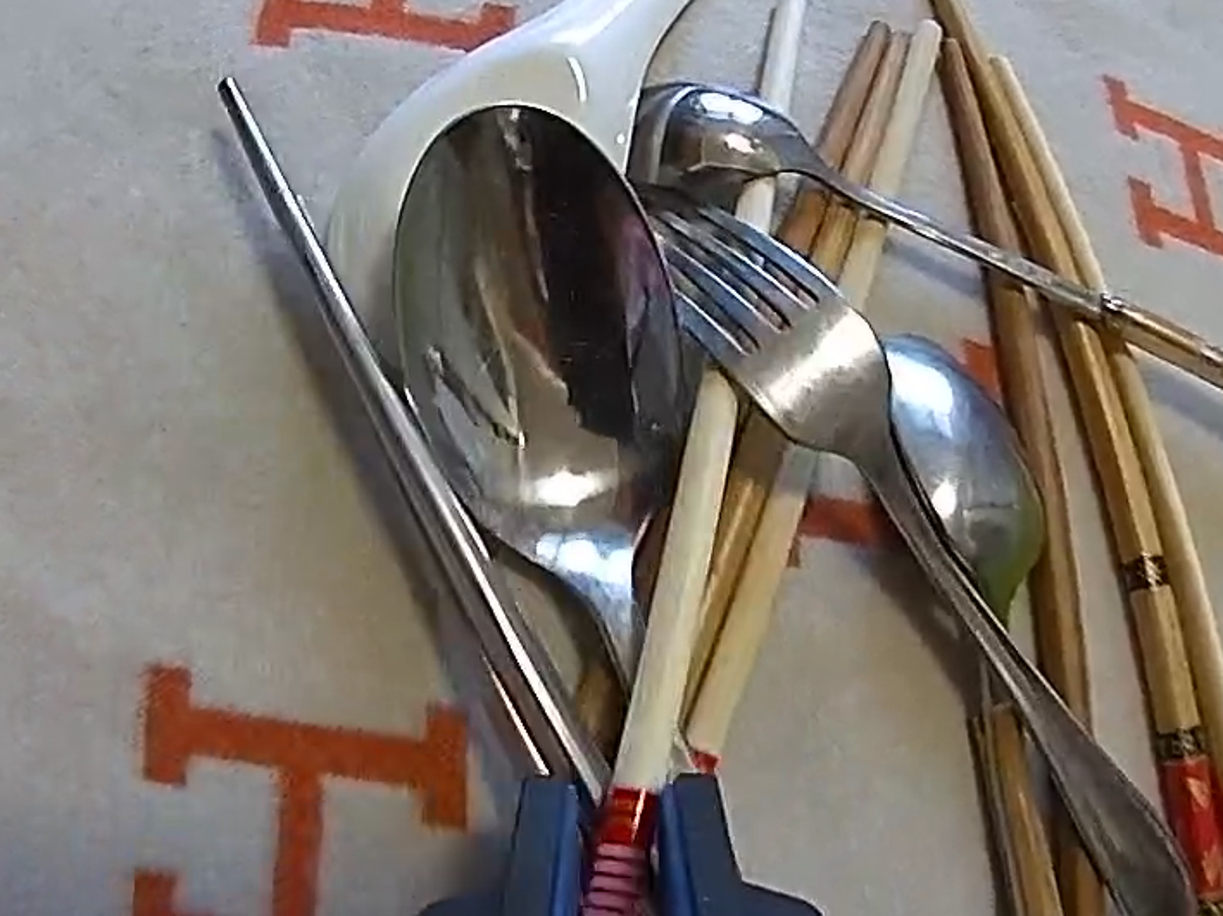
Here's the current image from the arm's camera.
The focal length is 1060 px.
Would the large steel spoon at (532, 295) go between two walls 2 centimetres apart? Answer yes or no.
no
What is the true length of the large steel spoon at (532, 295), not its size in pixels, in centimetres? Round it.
7
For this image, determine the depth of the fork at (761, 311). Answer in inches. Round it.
6
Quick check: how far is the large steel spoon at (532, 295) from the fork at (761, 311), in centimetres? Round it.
3
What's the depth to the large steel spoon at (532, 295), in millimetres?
138
